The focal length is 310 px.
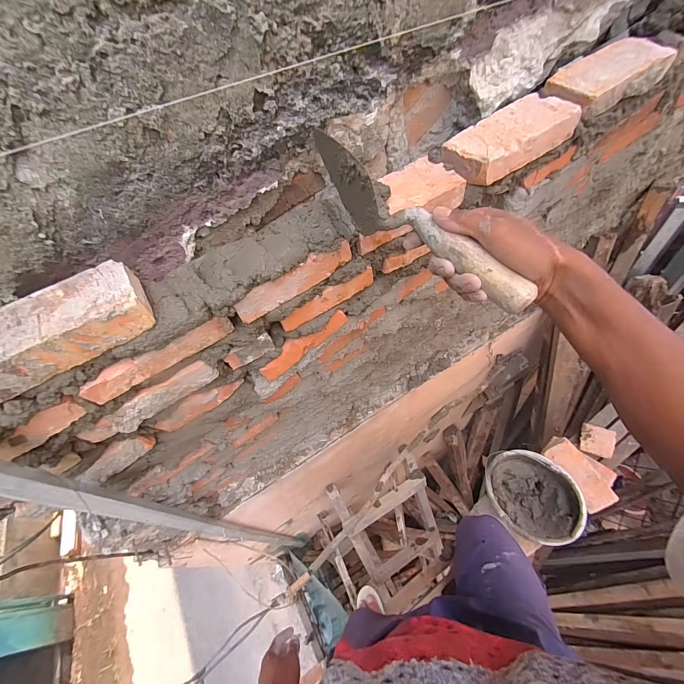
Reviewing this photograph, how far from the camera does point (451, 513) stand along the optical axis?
224.5 cm

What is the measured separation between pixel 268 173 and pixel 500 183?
0.34m

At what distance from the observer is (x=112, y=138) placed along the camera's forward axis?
1.073ft

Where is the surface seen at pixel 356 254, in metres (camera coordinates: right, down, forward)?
(0.021, -0.125, 0.440)

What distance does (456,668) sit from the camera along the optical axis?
0.29 m

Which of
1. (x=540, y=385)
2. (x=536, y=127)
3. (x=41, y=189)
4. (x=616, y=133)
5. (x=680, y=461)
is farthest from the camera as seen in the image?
(x=540, y=385)

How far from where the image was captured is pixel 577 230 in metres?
0.78

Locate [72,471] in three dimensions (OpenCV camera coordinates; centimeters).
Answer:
(-37.1, 17.8, 42.3)

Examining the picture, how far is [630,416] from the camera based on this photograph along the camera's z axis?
28.6cm

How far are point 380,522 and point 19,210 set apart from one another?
2295 mm

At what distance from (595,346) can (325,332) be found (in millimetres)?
345

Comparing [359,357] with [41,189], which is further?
[359,357]

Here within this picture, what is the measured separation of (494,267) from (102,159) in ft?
1.40

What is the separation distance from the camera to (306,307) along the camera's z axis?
45.3 cm

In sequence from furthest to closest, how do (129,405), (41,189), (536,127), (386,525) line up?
(386,525) → (536,127) → (129,405) → (41,189)

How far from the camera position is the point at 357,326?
54.9 centimetres

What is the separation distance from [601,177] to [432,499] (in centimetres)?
216.2

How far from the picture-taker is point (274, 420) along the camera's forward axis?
2.119 ft

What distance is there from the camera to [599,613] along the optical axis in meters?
1.77

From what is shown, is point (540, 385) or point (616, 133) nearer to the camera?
point (616, 133)

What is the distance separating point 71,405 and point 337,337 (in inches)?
14.37

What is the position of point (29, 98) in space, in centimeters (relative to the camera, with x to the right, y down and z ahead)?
(-28.7, -22.4, 28.2)
